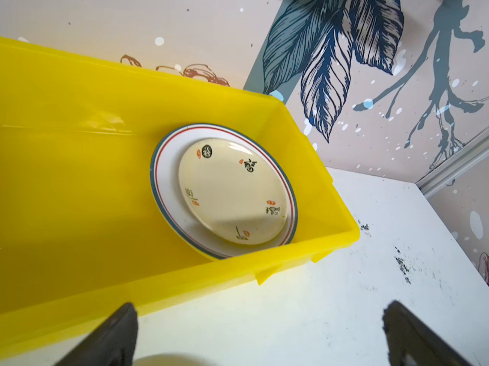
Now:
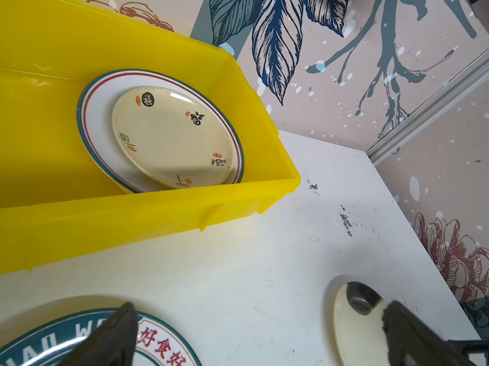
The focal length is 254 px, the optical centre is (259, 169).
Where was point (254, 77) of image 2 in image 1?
[302, 119]
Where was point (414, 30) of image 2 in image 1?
[470, 62]
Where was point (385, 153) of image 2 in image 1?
[439, 185]
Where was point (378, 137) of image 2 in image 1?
[429, 168]
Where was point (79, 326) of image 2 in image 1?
out of view
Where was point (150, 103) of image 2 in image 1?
[208, 155]
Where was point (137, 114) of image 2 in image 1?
[198, 167]
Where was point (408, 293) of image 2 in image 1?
[483, 354]
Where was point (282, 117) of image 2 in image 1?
[328, 154]
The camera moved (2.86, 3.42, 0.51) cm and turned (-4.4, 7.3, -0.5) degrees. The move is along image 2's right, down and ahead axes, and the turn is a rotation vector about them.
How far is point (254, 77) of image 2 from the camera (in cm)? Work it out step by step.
In image 1: (302, 119)
Lens distortion: small, but non-square pixels can throw off triangulation
Estimated depth ≈ 46.7 cm
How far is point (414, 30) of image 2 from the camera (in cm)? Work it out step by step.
In image 1: (470, 62)
Lens distortion: small, but non-square pixels can throw off triangulation
Estimated depth ≈ 50.1 cm
